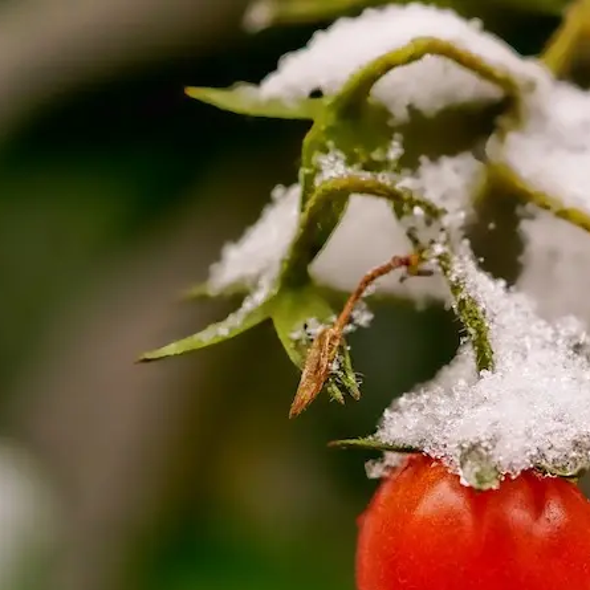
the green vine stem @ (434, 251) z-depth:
0.142 m
